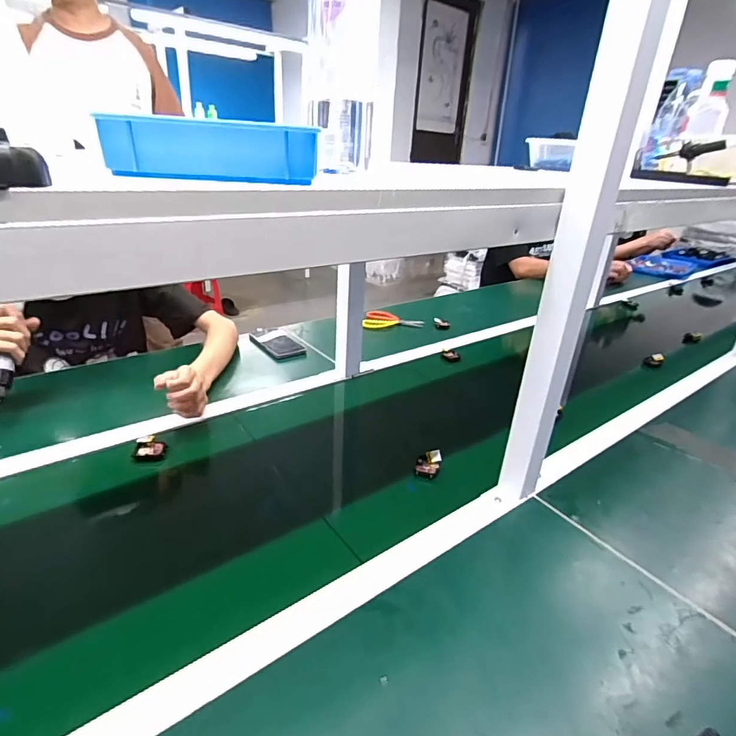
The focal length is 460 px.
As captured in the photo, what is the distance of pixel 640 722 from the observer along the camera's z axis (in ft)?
1.346

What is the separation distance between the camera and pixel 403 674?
0.432 metres

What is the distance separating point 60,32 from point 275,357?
1.143 meters

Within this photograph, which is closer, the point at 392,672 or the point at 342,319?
the point at 392,672

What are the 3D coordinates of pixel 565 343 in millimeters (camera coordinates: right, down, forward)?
(237, -30, 546)

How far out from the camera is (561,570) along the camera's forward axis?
0.560 meters

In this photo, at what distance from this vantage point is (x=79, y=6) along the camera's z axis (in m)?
1.259

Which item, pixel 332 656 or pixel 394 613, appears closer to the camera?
pixel 332 656

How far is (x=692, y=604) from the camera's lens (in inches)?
20.53

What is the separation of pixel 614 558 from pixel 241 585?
45.3 cm

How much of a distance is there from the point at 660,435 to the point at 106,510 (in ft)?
3.758

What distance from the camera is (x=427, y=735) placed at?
39.0 centimetres

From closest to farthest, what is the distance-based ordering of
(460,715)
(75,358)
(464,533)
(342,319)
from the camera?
(460,715)
(464,533)
(342,319)
(75,358)

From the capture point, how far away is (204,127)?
309 millimetres

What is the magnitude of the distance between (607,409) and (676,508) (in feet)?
1.497

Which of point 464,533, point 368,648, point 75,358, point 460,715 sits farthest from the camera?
point 75,358

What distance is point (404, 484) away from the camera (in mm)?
674

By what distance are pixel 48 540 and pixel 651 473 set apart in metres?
1.097

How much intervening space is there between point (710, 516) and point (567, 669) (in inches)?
15.26

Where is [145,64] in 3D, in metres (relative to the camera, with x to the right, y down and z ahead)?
(-0.665, -0.907, 1.374)

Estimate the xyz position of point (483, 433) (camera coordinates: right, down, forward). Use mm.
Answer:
(251, 142, 993)

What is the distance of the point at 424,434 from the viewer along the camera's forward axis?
1031 millimetres

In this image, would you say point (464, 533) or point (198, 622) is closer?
point (198, 622)
